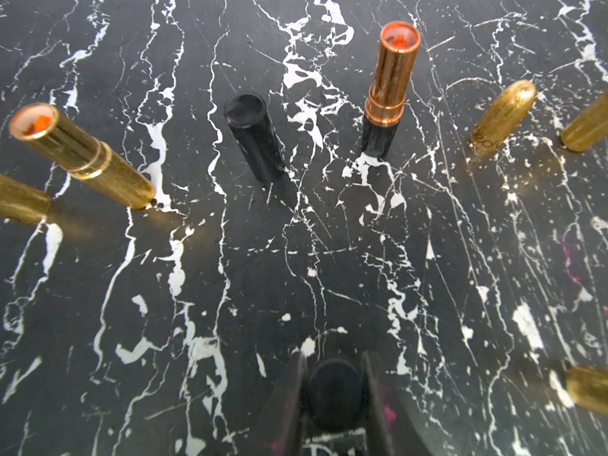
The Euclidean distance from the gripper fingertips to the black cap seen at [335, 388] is 2.0cm.
